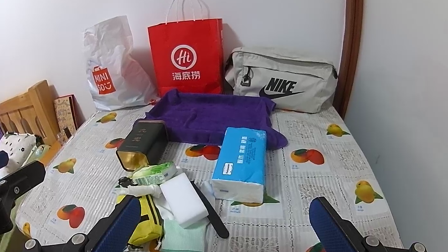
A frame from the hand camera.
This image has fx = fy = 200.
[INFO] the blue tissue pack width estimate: 0.085 m
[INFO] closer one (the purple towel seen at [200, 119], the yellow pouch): the yellow pouch
